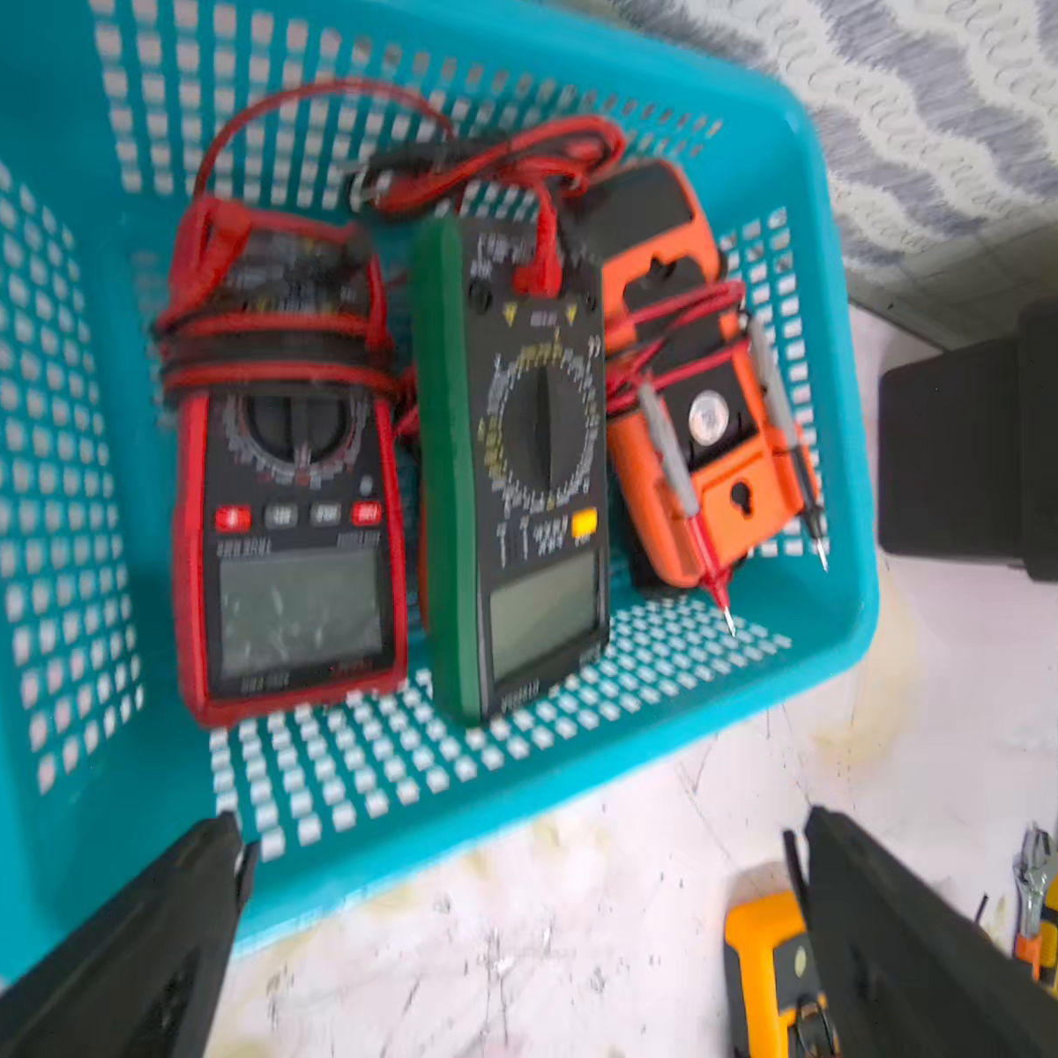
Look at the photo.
1. Suppose the image is cut down the middle and the two halves trade places. Would the part of the turquoise basket at (13, 126) then sit in the left-hand half?
No
2. Someone faces the lens and wants the red-cased multimeter at (271, 328). Starting from the green multimeter at (507, 350), which way should they reach, their left or right?
Right
3. Does the left side of the frame lie nearer to the red-cased multimeter at (271, 328) than the right side does?
Yes
